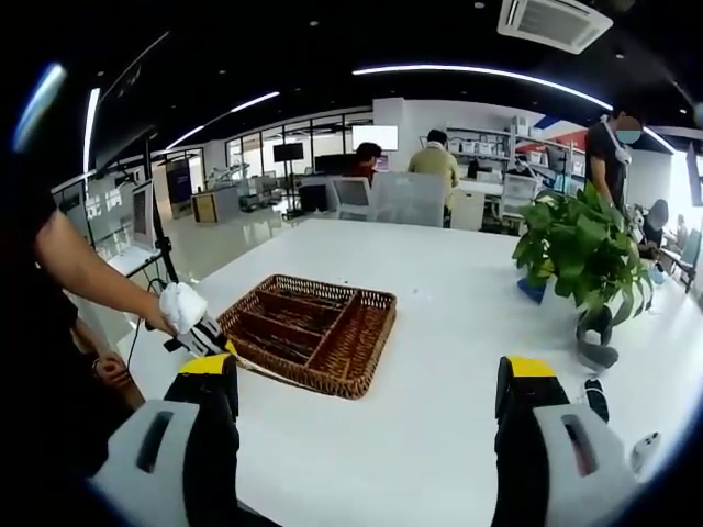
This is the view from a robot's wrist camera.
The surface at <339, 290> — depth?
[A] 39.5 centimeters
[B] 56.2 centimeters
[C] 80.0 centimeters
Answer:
[B]
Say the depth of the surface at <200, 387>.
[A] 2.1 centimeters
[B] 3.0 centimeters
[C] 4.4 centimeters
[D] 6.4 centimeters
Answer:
[D]
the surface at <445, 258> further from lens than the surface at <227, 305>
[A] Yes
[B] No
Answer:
[A]
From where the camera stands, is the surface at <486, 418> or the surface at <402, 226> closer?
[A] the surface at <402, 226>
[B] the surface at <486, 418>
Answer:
[B]
